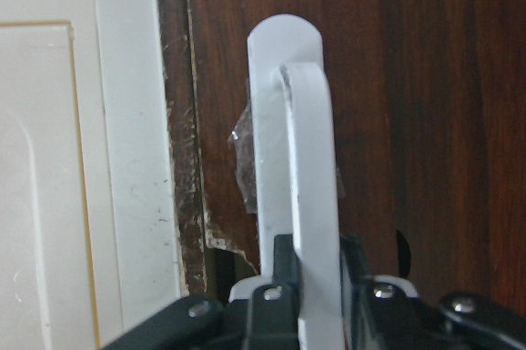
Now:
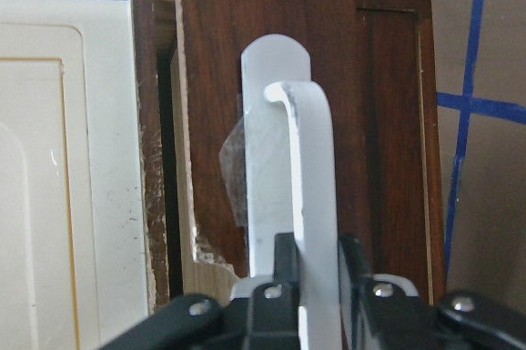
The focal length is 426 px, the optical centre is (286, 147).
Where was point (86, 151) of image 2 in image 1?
[104, 135]
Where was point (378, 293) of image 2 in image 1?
on the gripper
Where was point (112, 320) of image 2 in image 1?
hidden
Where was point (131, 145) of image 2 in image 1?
[157, 127]
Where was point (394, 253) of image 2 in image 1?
[507, 266]
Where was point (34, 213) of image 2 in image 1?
[44, 212]
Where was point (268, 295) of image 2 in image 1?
on the gripper
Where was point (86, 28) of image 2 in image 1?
out of view
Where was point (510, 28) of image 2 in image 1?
out of view
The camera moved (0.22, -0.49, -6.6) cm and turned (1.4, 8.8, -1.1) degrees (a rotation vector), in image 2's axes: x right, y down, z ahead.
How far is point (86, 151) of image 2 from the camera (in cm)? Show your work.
Same point in image 1: (104, 135)
Lens distortion: small
Corrected for the turn = (104, 135) rotated by (-1.4, -8.8, 1.1) degrees = (21, 140)
Shift in x = 21 - 86 = -65 px
Pixels from centre = 21 - 286 = -265 px
Depth = (focal length * move right - pixels from centre * move ahead) / shift = (426 * 0.22 - (-265) * (-6.6)) / (-65) = (93.72 - 1749) / (-65) = -1655.28 / (-65) = 25.5 cm
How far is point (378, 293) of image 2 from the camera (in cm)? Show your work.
Same point in image 1: it moves with the camera, so can't triangulate
Depth by eye ~ 10.9 cm
